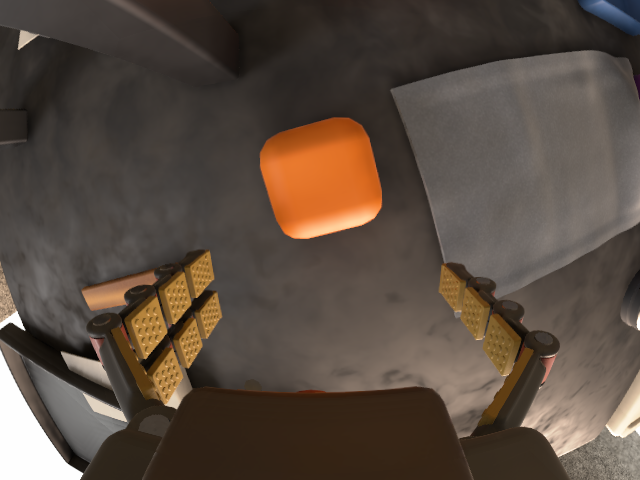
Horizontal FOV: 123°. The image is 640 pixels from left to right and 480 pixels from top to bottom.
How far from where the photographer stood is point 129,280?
215 mm

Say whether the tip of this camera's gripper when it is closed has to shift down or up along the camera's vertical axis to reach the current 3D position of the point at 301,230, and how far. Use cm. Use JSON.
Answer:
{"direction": "up", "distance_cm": 2.9}

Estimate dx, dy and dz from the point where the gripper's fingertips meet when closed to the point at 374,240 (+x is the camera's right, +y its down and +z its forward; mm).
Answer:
(34, -24, 40)

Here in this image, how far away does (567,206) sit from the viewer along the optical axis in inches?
7.44

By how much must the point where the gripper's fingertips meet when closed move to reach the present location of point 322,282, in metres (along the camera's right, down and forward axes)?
(-0.002, 0.007, 0.051)

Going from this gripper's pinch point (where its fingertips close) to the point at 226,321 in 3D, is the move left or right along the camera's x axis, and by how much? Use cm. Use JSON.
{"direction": "left", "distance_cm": 8.1}

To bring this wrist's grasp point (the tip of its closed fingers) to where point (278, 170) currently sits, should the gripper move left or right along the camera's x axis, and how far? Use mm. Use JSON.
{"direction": "left", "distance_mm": 24}

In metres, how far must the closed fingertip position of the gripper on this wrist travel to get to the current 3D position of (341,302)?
0.06

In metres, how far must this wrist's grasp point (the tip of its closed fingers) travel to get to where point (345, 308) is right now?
0.07

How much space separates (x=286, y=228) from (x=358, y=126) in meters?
0.06

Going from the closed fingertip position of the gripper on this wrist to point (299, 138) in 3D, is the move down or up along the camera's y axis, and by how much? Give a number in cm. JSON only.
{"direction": "up", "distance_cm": 7.3}

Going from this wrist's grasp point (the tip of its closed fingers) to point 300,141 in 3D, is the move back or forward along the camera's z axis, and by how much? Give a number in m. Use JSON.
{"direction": "back", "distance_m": 0.029}

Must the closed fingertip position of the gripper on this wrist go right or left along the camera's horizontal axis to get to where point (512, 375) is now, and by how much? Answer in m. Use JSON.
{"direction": "right", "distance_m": 0.055}

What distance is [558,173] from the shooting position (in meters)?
0.18

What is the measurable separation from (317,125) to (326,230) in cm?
5.4

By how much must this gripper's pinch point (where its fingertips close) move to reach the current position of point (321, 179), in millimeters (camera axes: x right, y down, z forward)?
(-3, -53, -26)

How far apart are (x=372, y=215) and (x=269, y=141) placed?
0.07m

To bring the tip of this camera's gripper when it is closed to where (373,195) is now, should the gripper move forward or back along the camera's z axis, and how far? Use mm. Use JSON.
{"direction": "back", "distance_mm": 21}

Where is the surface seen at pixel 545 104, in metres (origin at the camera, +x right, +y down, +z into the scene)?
(0.174, -0.105, 0.167)

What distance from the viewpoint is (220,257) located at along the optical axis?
8.44 inches
